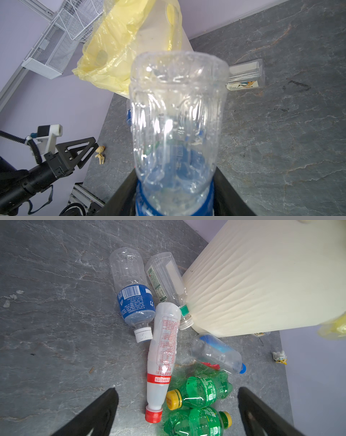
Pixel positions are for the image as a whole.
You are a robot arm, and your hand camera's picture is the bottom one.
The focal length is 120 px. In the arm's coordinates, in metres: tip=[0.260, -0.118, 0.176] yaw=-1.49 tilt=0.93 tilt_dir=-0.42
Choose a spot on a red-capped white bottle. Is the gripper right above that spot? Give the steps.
Red-capped white bottle: pixel (162, 354)
Where the gripper would land: (125, 380)
Gap right in the picture ≈ 0.047 m
Gap up in the picture ≈ 0.041 m
Picture right, in the arm's axes = (cos(yaw), sin(yaw)) = (cos(-1.49), sin(-1.49)) = (0.081, -0.997)
Picture up, in the arm's axes = (-sin(yaw), cos(yaw)) = (0.997, 0.081)
Move = gap right × picture right + gap up × picture up = 0.047 × (0.081, -0.997) + 0.041 × (0.997, 0.081) = (0.045, -0.044) m
Goal = tip + move = (0.260, -0.118) + (0.045, -0.044) = (0.305, -0.162) m
Distance to move = √(0.045² + (-0.044)²) = 0.063 m
Lined up (within 0.02 m)? 0.063 ≥ 0.02, so no
